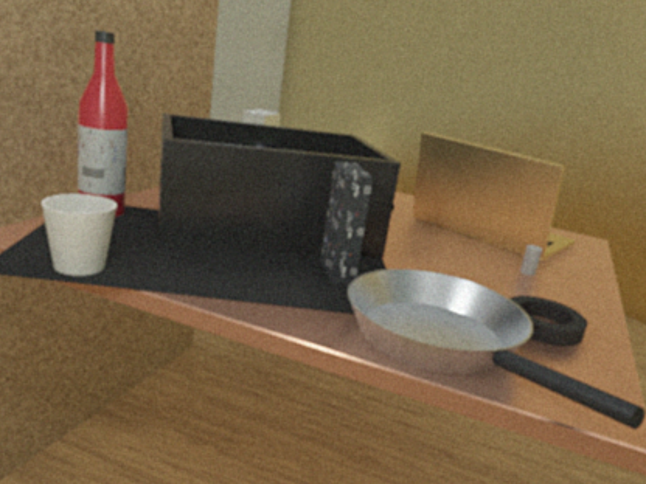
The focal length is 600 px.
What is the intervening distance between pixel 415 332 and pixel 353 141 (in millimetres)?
539

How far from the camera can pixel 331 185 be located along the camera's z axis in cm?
97.8

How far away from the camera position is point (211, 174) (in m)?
0.93

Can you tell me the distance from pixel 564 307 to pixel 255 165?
518mm

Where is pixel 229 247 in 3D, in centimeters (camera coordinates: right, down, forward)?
(-15.1, 0.9, 97.2)

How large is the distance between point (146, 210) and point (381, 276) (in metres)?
0.50

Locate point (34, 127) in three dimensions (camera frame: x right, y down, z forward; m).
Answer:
(-0.552, -0.219, 1.177)

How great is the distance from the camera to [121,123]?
3.325 feet

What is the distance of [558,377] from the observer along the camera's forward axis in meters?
0.59

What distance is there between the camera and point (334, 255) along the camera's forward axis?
89.4 cm

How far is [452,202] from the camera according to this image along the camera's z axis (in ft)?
4.10

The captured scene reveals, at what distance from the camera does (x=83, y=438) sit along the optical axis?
58.16 inches

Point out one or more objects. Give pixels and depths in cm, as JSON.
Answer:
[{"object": "box", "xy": [345, 222], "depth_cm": 87.2}, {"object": "pan", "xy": [463, 326], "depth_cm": 80.8}, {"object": "cup", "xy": [78, 231], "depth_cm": 77.9}]

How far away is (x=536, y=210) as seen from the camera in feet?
3.71
